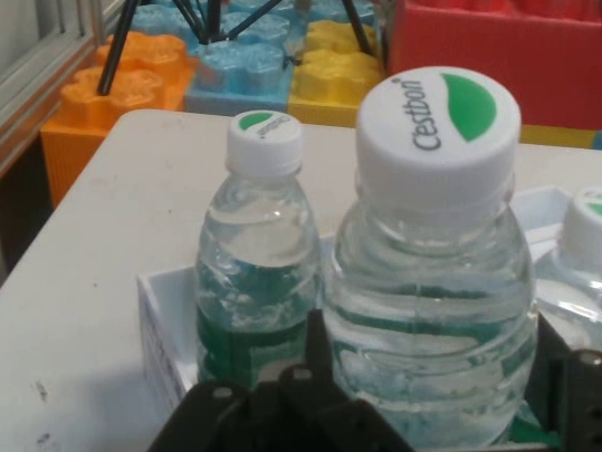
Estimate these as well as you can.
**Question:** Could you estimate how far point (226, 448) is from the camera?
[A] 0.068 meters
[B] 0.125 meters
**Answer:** [B]

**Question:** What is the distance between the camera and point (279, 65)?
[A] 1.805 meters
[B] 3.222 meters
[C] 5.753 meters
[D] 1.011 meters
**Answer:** [D]

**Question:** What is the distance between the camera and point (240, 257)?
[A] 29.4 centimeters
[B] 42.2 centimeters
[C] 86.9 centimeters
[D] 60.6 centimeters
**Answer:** [A]

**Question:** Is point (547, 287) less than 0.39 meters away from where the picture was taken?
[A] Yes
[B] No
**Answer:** [A]

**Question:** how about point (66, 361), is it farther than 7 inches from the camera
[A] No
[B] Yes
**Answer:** [B]

